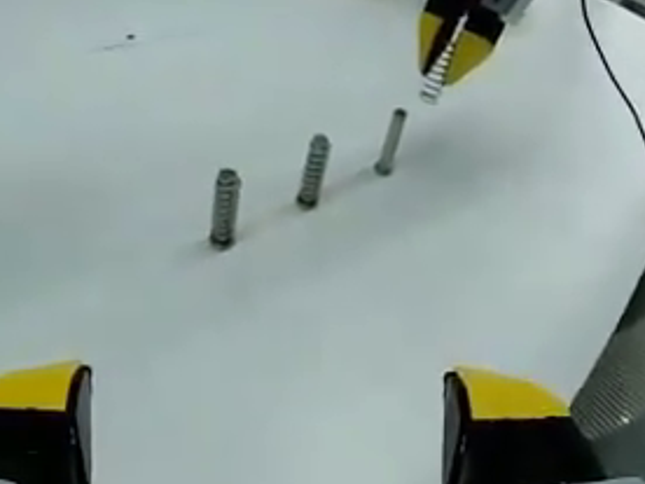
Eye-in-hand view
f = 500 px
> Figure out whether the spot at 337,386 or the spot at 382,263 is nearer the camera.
the spot at 337,386
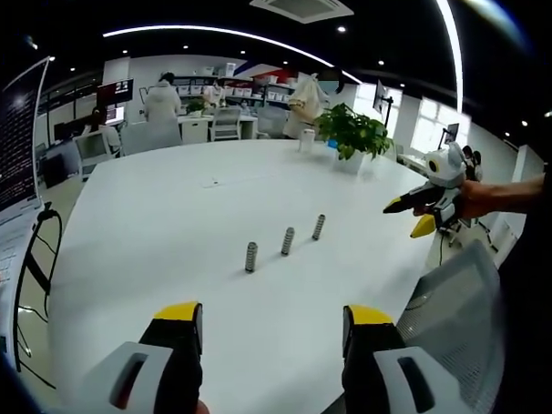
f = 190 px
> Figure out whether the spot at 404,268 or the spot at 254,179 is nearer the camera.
the spot at 404,268
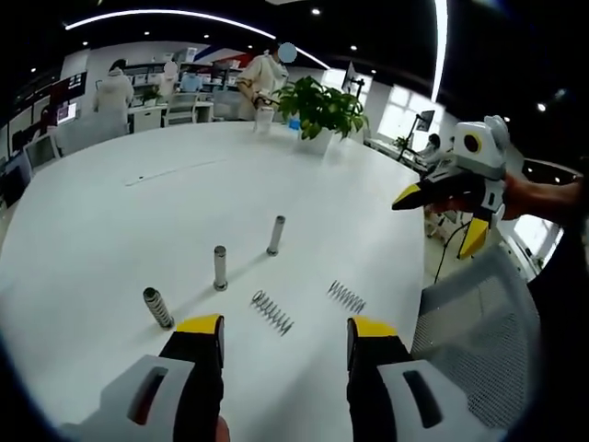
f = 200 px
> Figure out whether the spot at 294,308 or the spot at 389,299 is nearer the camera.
the spot at 294,308
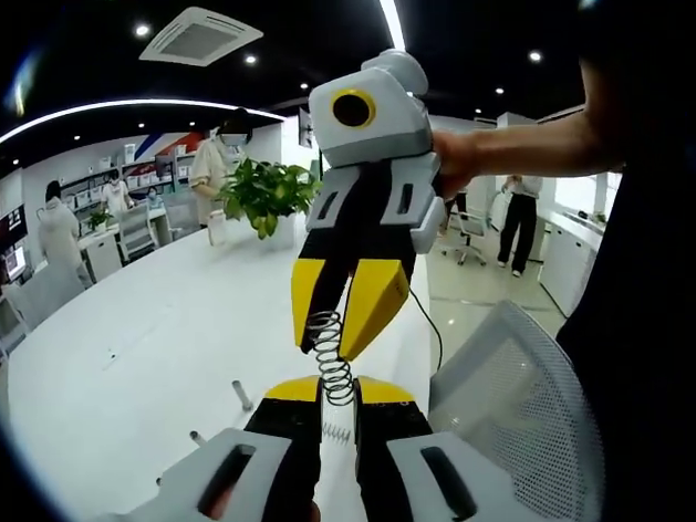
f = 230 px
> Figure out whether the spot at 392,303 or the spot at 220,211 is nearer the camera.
the spot at 392,303
